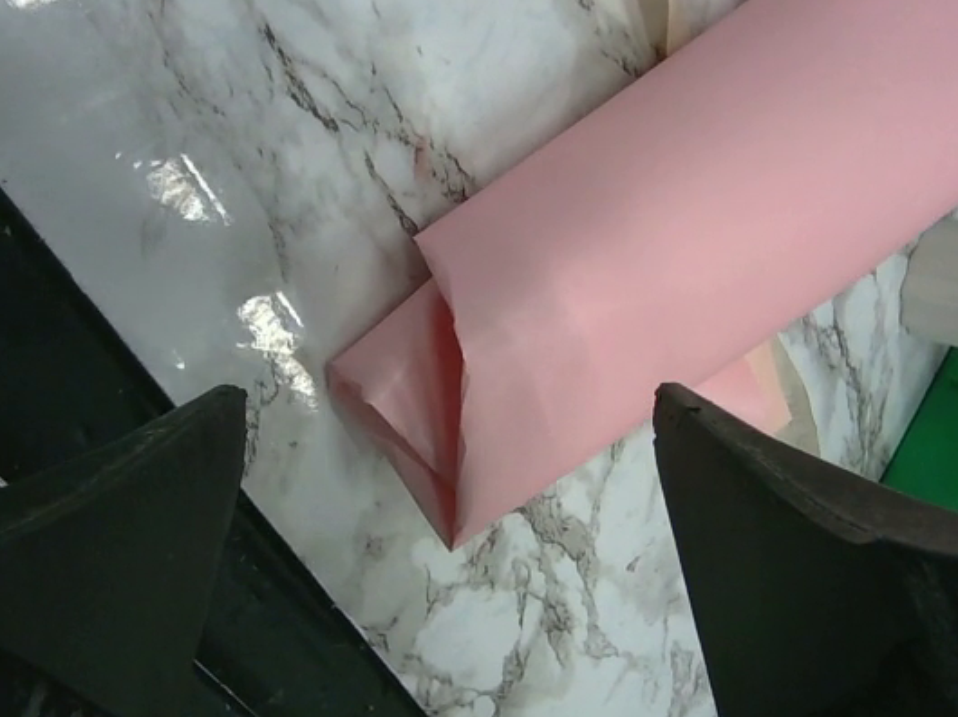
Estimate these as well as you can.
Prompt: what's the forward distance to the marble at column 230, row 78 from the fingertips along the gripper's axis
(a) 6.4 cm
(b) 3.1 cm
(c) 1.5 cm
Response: (a) 6.4 cm

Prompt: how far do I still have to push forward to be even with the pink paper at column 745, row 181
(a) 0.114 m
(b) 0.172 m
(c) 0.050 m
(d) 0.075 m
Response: (d) 0.075 m

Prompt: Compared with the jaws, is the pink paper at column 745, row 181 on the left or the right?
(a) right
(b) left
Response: (a) right

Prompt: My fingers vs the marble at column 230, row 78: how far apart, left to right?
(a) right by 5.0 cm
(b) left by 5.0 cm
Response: (b) left by 5.0 cm

